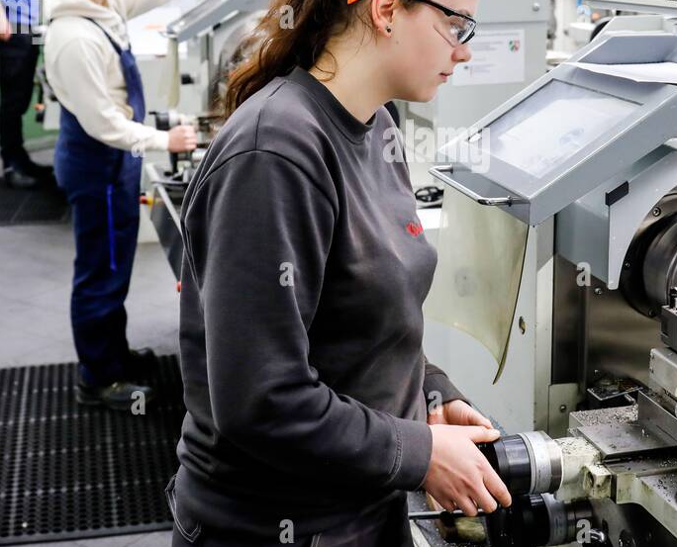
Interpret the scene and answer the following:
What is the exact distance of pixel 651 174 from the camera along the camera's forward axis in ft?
5.69

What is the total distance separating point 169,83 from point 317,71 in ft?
12.6

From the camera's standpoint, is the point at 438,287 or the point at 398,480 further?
the point at 438,287

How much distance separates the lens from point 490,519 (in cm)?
170

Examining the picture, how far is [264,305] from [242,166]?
0.49ft

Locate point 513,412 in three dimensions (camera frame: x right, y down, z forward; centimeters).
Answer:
(32, 26, 214)

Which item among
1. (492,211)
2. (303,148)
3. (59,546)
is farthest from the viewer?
(59,546)

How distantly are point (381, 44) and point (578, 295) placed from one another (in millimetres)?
816

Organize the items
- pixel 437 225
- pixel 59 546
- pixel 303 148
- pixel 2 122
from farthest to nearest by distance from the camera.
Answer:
pixel 2 122 > pixel 59 546 > pixel 437 225 > pixel 303 148

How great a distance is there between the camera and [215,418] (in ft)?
4.25

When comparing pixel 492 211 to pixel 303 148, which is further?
pixel 492 211

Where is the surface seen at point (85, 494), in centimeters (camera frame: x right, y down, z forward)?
(-78, 68, 373)

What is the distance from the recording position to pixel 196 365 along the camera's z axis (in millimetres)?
1394

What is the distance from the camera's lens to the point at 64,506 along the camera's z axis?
3644 mm

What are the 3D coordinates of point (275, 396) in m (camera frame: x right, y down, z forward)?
(-0.07, 0.13, 1.24)

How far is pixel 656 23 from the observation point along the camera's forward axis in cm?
245

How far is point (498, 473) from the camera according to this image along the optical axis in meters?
1.55

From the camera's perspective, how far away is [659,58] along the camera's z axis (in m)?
2.06

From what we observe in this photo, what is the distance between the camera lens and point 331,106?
4.37ft

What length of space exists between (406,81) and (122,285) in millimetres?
2856

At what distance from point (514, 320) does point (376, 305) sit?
750 millimetres

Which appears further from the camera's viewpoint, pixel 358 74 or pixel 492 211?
pixel 492 211

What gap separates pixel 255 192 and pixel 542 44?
2872 millimetres
